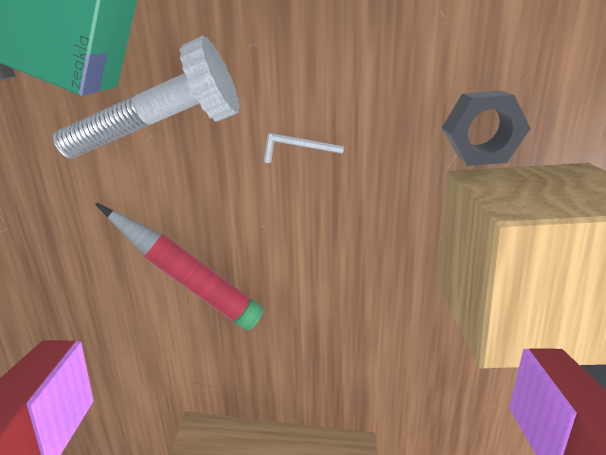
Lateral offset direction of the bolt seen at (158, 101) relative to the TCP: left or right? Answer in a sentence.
To line up with the bolt seen at (158, 101), the gripper must shift left.
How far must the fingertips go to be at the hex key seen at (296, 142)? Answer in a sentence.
From the end effector fingertips to the hex key seen at (296, 142) it is 11.1 cm.
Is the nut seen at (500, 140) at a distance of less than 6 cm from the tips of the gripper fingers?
No.
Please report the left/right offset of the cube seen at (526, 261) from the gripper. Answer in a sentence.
For the fingers to line up with the cube seen at (526, 261), the hand should shift 7.1 cm to the right.
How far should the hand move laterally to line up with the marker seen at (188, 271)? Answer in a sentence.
Compared with the fingertips, the marker seen at (188, 271) sits off to the side by 5.2 cm to the left.
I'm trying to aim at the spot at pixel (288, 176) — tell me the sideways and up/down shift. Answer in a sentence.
To center the spot at pixel (288, 176) on the tool axis, the gripper moves 0.7 cm to the left and 1.2 cm up.
